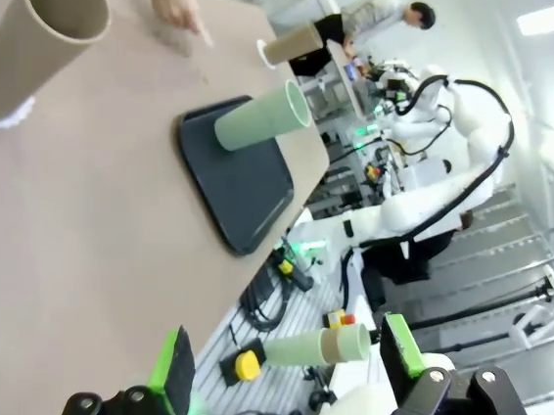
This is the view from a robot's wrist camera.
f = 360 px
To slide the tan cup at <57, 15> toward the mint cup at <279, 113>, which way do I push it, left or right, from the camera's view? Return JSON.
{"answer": "right"}
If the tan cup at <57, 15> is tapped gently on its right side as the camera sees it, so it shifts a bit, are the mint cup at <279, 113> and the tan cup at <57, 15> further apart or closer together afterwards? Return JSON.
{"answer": "further apart"}
